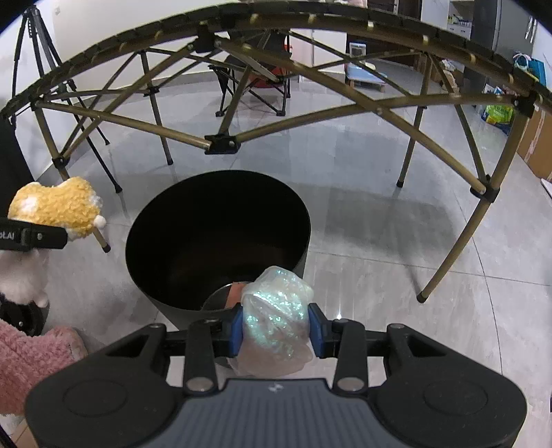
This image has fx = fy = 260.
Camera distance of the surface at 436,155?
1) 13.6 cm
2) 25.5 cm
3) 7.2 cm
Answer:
2
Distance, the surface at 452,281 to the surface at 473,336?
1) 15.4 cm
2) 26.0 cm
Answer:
1
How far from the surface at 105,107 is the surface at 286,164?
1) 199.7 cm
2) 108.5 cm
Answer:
1
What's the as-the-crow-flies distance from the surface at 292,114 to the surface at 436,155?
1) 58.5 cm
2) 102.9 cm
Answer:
2
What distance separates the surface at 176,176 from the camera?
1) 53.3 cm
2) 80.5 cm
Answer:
2
